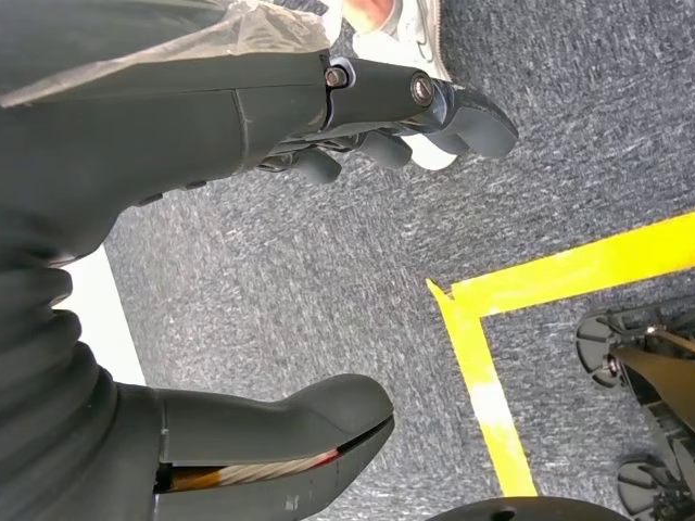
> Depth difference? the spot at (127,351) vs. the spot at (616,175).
It's 82.1 centimetres farther away.
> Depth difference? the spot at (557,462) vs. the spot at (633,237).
It's 10.5 centimetres farther away.
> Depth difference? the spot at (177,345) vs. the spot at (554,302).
It's 59.5 centimetres farther away.
